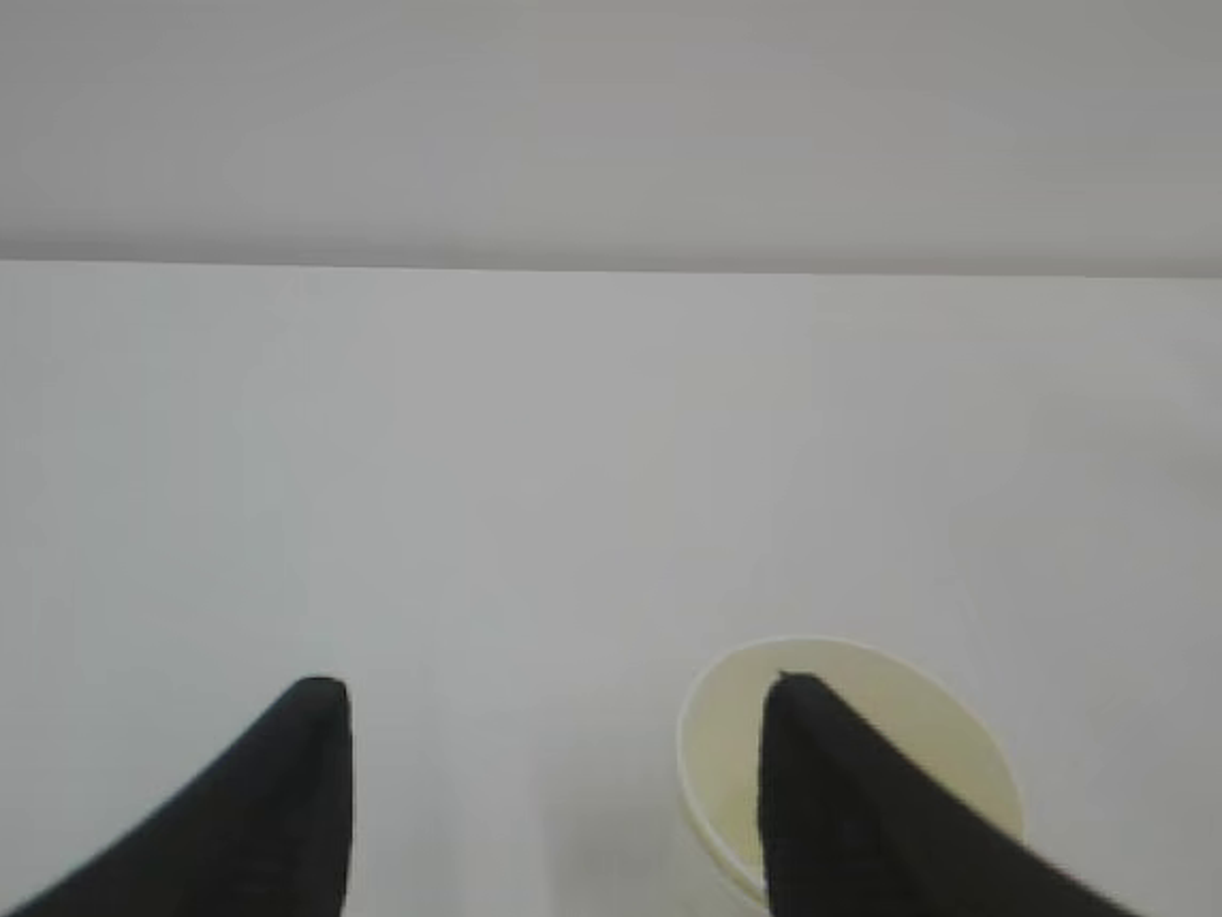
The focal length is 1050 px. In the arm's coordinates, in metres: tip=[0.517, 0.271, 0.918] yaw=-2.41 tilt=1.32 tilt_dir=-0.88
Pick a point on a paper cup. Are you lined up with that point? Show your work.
Paper cup: at (904, 715)
Going straight down, the gripper lands: below the image
Gap right in the image ≈ 0.092 m
Gap up in the image ≈ 0.086 m
Image right, in the arm's axes = (cos(yaw), sin(yaw)) = (cos(-2.41), sin(-2.41)) = (-0.744, -0.668)
Image up, in the arm's axes = (-sin(yaw), cos(yaw)) = (0.668, -0.744)
Move = gap right · image right + gap up · image up = 0.092 · (-0.744, -0.668) + 0.086 · (0.668, -0.744) = (-0.011, -0.125) m
Target = tip + move = (0.517, 0.271) + (-0.011, -0.125) = (0.506, 0.146) m
Distance to move = √((-0.011)² + (-0.125)²) = 0.125 m
Lined up (within 0.02 m)? 0.125 ≥ 0.02, so no
